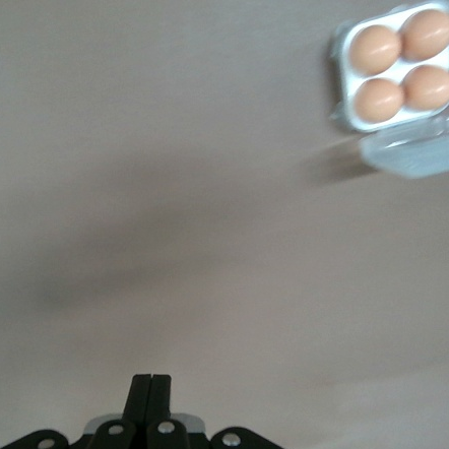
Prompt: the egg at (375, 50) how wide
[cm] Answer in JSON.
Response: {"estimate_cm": 4.4}

